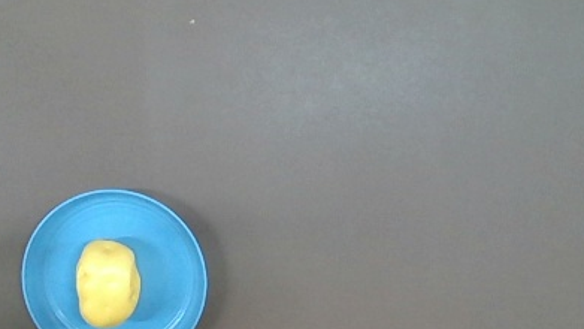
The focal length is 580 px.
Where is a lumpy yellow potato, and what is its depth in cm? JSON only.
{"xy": [108, 278], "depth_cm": 58.6}
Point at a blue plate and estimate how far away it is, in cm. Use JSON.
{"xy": [132, 219], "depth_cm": 62.1}
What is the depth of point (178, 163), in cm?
61.9
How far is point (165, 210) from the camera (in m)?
0.612
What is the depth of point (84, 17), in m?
0.593
